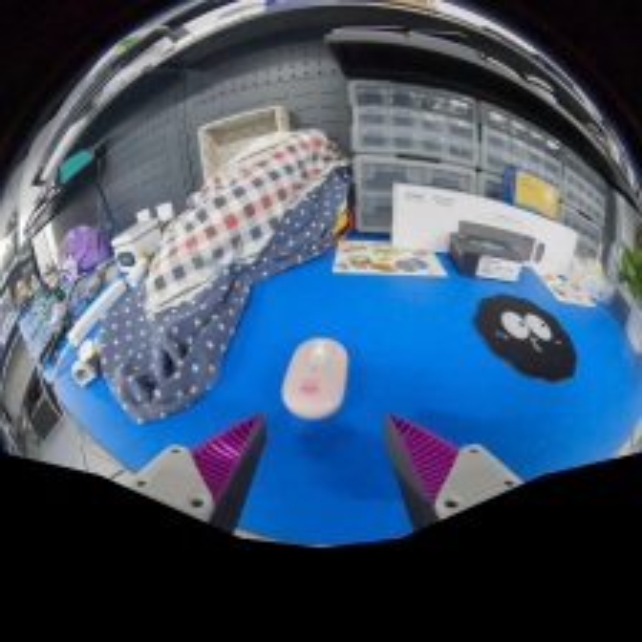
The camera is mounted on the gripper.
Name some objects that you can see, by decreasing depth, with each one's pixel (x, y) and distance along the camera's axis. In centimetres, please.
beige storage basket: [219, 141], 57.3 cm
sticker sheet: [351, 256], 49.0 cm
white product box: [422, 216], 45.0 cm
small black box: [477, 256], 38.7 cm
blue polka dot cloth: [156, 365], 26.9 cm
pink computer mouse: [313, 385], 22.2 cm

